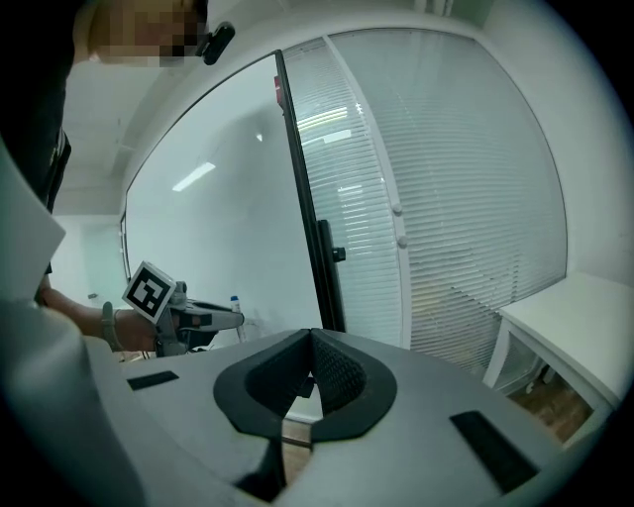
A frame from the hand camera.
Tell me how far into the scene the spot at pixel 264,319 sits, measured from the camera.
28.4cm
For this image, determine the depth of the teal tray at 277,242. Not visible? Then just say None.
None
Give a pixel on a marker, and its distance along the optical axis in centimetres. Not visible? Then just say None.
235,305, 25.0cm
How far is the spot at pixel 291,232 from where the picture was taken?
25.4cm
